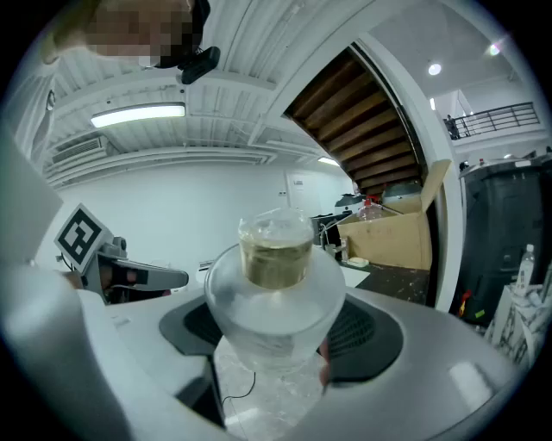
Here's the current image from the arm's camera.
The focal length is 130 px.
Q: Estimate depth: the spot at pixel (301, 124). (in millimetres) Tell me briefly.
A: Seen from the camera, the spot at pixel (301, 124) lies at a depth of 1761 mm.
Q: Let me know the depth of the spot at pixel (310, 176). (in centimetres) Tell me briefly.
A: In camera coordinates, the spot at pixel (310, 176) has a depth of 369.9 cm.
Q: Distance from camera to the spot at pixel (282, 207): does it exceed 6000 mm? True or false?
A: false
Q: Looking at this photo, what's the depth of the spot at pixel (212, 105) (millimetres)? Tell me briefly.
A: Along the camera's viewing axis, the spot at pixel (212, 105) is 1390 mm out.
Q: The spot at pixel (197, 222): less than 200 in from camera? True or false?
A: true
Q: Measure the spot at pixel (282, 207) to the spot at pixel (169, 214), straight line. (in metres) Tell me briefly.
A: distance from the spot at pixel (282, 207) to the spot at pixel (169, 214) is roughly 2.400 m
